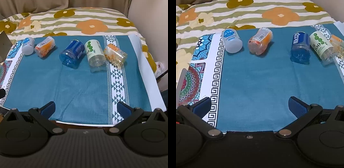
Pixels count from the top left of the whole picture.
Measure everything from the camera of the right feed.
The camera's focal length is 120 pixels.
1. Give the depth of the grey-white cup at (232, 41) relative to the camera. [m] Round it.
0.38 m
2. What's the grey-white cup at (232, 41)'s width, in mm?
55 mm
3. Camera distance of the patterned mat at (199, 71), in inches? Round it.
15 in
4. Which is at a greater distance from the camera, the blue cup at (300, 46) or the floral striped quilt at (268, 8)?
The floral striped quilt
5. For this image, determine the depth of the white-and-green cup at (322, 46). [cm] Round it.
33 cm
